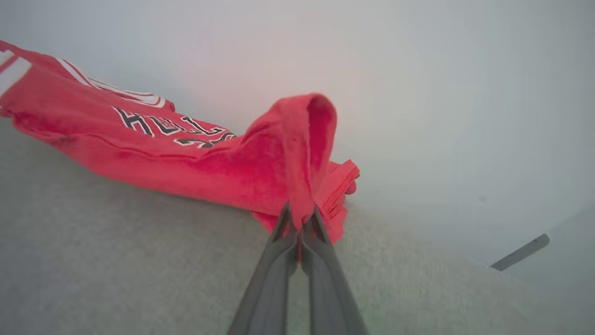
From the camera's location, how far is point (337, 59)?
11.92 inches

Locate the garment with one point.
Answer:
(185, 158)

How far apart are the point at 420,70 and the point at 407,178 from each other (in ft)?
0.546

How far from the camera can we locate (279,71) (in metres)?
0.346

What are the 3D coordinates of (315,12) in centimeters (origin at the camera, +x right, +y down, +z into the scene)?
(2.2, -18.9, 28.0)

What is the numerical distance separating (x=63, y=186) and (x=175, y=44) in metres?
0.297

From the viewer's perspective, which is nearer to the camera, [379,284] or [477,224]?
[379,284]

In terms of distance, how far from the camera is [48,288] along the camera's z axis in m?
0.141

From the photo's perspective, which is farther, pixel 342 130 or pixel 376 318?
pixel 342 130

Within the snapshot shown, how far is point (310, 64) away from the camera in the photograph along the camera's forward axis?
1.055 feet

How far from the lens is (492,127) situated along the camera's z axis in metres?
0.275

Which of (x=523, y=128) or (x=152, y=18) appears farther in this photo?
(x=152, y=18)

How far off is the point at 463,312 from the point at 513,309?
0.192 feet

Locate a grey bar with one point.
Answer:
(520, 252)

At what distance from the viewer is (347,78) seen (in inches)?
12.32

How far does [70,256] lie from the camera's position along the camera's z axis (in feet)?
0.520

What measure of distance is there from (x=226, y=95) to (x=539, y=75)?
1.389 ft

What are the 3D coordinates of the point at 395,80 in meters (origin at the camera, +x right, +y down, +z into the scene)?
(0.125, -0.108, 0.290)

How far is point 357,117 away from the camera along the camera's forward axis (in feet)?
1.115
